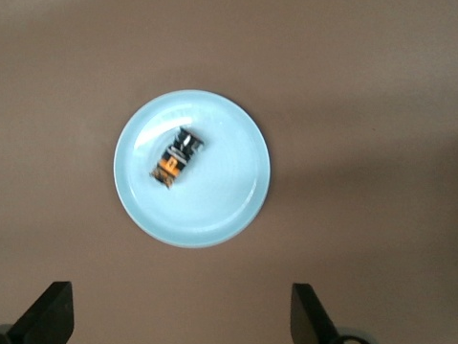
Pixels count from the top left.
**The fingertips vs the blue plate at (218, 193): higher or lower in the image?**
lower

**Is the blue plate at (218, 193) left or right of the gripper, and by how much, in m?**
0.025 m right

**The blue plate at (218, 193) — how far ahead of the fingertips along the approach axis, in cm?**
approx. 29.1 cm

